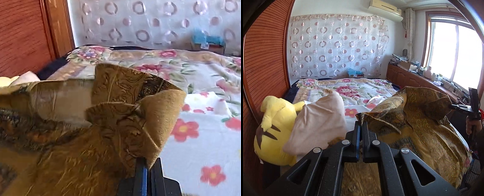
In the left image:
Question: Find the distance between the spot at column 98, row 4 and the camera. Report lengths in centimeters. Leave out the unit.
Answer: 190.9

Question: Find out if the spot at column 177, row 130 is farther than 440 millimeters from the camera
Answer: no

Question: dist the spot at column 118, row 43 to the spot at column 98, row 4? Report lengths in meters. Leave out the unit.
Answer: 0.482

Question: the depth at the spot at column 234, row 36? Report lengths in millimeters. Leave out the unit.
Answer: 1520

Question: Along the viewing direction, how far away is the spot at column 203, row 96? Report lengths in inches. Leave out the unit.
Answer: 30.4

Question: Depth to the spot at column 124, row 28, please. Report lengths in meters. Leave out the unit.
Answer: 1.953

